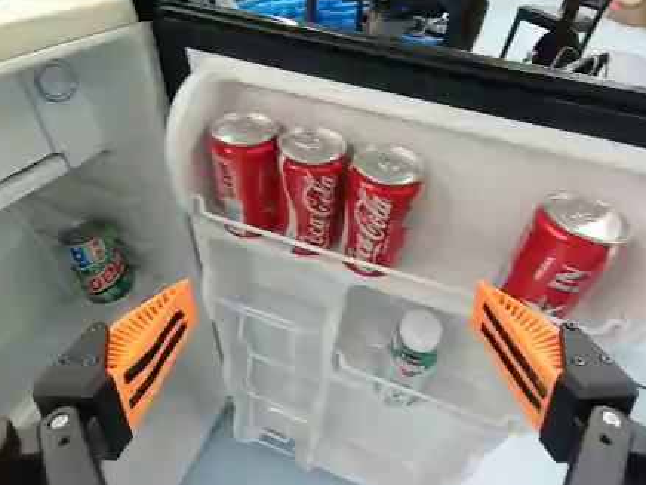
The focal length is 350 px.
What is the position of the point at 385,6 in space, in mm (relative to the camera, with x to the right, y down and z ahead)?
(374, -1403, 1985)

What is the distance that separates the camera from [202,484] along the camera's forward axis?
0.71 metres

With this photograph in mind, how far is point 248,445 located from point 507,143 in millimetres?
761

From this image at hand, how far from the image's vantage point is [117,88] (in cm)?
33.5

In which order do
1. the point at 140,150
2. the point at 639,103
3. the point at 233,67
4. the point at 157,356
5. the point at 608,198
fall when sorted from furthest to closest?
the point at 140,150 → the point at 233,67 → the point at 608,198 → the point at 639,103 → the point at 157,356

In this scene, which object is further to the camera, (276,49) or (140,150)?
(140,150)

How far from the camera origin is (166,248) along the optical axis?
1.616 feet

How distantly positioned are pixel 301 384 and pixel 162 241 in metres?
0.27

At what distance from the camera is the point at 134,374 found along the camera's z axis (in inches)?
5.27

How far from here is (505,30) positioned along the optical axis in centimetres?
341.3

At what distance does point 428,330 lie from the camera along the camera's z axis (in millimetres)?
359

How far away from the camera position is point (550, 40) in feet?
7.12

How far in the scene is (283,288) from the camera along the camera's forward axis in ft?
1.26

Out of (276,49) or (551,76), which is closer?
(551,76)

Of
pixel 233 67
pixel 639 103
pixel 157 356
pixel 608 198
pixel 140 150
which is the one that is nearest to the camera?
pixel 157 356

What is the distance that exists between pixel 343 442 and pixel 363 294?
471 millimetres

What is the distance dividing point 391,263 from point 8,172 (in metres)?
0.36

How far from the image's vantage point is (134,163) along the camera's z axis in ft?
1.32

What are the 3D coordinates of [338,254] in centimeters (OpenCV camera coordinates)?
(1.3, 1.0, 30.5)

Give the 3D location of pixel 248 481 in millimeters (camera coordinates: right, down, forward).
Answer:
(-142, 454, 716)

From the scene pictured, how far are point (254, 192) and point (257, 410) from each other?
1.551 ft

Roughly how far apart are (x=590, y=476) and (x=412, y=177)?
195 millimetres
